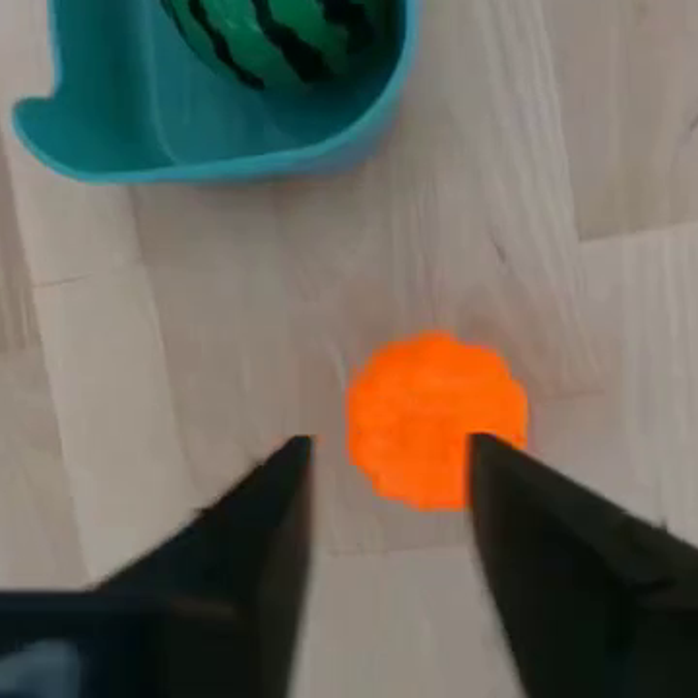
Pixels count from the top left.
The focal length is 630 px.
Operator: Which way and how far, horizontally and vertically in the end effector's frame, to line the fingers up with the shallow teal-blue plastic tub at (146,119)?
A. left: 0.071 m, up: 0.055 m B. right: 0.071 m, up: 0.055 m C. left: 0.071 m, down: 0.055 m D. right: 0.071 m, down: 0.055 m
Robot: A.
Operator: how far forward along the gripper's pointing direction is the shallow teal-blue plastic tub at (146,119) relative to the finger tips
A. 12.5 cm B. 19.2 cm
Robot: A.
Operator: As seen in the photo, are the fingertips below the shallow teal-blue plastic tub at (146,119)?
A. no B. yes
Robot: B.
